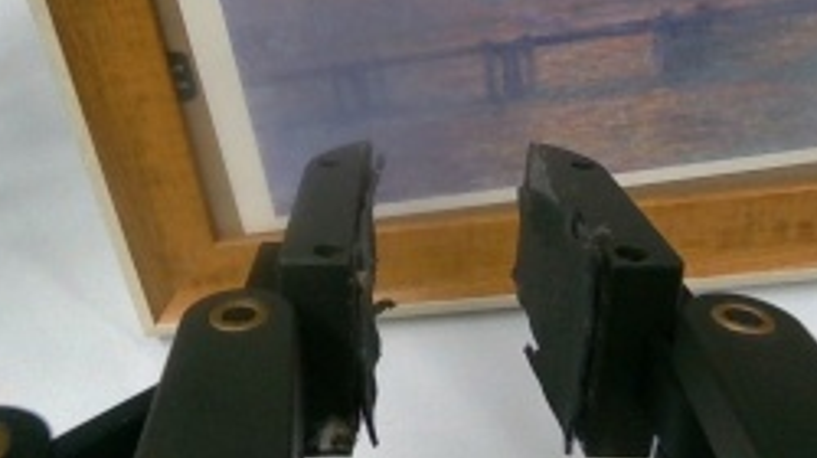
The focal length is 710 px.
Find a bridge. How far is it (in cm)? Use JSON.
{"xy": [596, 34], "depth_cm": 18.4}
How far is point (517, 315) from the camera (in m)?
0.221
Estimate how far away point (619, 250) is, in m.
0.076
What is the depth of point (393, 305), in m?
0.222
